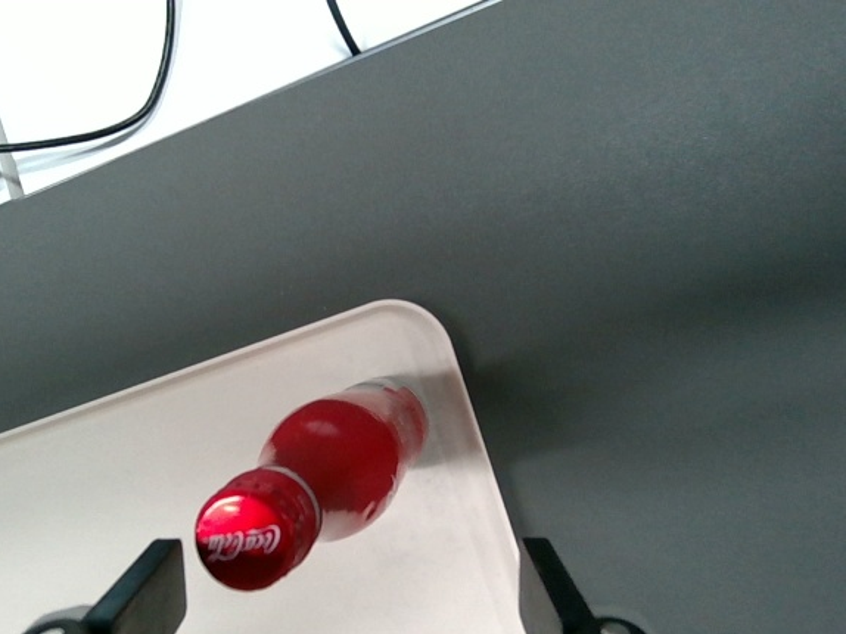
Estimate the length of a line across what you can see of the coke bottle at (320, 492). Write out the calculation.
Physical span ≈ 4.1 cm
Opposite edges: (268, 440), (358, 530)
Span in the image = √((358 - 268)² + (530 - 440)²) = 127 px
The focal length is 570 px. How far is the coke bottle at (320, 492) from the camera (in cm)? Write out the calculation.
Depth = focal length × physical span / span in the image = 570 × 4.1 / 127 = 18.4 cm
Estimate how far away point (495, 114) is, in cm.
30.0
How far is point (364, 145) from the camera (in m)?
0.312
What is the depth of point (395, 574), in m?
0.317
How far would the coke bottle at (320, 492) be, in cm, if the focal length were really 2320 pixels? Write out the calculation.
Depth = focal length × physical span / span in the image = 2320 × 4.1 / 127 = 74.9 cm
